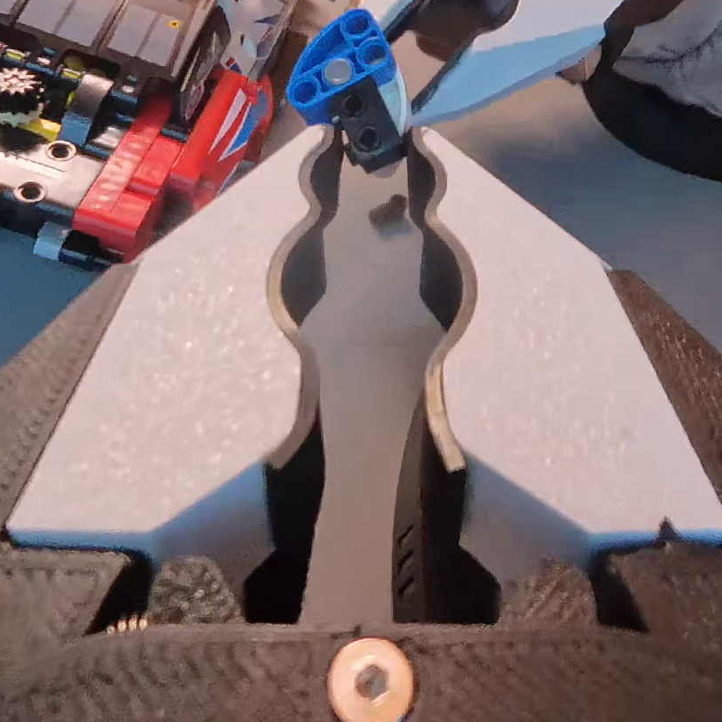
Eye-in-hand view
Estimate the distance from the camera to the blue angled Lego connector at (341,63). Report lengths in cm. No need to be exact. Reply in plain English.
Its depth is about 14 centimetres.
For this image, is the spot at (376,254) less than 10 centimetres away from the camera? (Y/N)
N
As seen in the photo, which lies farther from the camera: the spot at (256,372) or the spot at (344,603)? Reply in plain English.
The spot at (344,603) is further.
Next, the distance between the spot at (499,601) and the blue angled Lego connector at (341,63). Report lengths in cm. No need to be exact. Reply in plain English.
Approximately 15 centimetres.
